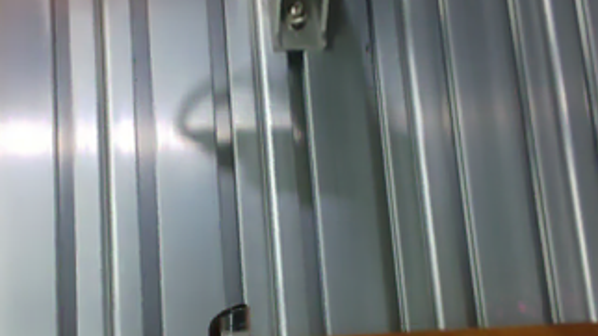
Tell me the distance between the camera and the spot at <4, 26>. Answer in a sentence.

I'd say 413mm.

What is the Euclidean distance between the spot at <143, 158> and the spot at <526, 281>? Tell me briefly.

Looks like 202mm.

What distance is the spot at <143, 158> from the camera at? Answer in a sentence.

It's 410mm away.

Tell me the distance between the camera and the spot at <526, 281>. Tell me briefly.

Maybe 431mm.

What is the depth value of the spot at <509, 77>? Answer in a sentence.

That's 457mm.

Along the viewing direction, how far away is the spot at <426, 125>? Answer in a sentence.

That's 442mm.

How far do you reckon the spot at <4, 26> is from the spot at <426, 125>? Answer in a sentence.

I'd say 220mm.

